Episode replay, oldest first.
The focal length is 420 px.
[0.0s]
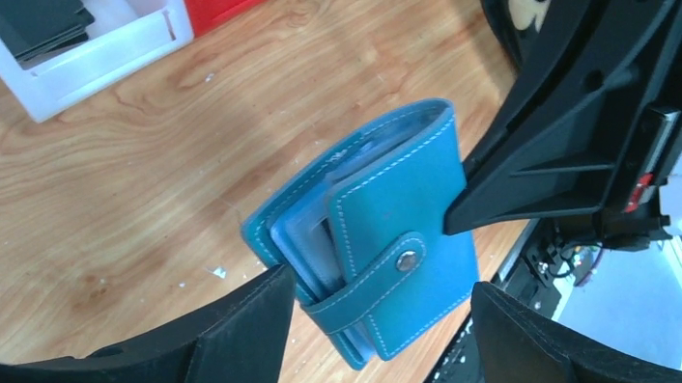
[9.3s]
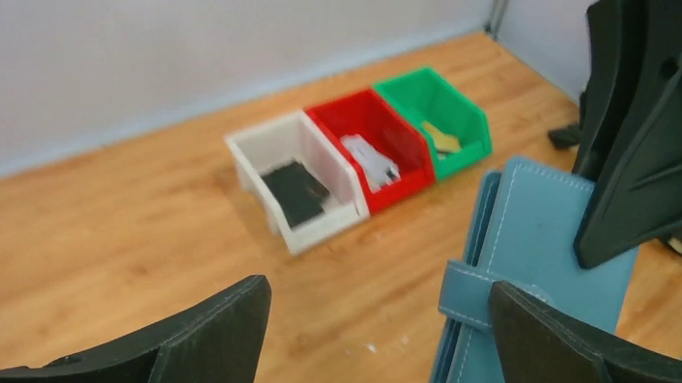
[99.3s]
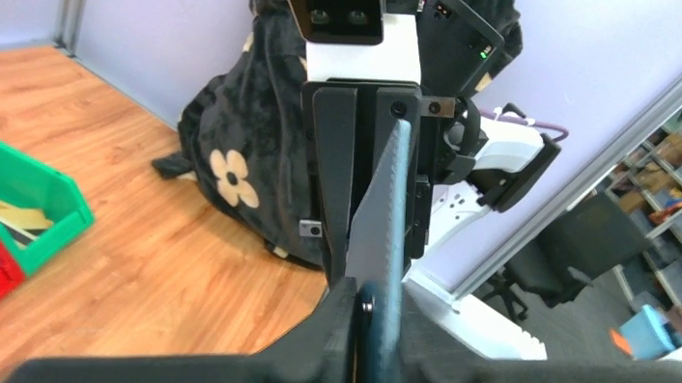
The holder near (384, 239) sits 32 mm from the gripper's fingertips.
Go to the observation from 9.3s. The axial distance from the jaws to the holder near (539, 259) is 17 mm.
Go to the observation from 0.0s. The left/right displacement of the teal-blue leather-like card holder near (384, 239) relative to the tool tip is 4 mm right.
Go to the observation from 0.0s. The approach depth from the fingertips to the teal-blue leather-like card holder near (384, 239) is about 17 mm.
